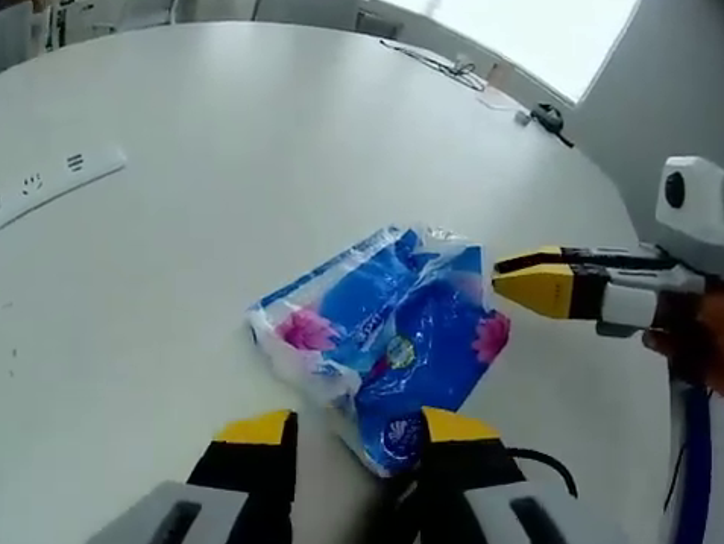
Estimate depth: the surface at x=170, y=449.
0.098 meters
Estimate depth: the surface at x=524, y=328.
0.219 meters
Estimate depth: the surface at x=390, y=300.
0.165 meters
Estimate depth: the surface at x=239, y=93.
0.307 meters
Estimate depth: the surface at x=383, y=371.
0.140 meters
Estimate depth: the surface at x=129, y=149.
0.194 meters
